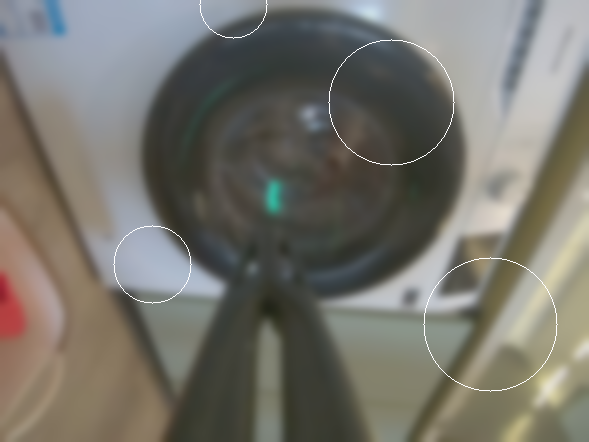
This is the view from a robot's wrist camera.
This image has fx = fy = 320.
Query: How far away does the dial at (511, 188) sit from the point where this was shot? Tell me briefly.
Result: 457 mm or so.
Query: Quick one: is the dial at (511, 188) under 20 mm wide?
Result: No
